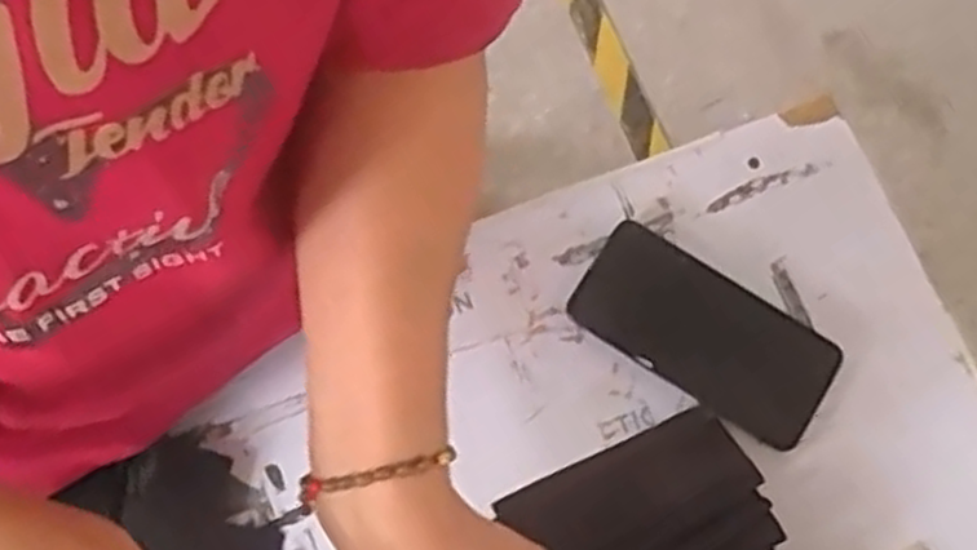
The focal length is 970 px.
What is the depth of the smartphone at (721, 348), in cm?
61.9
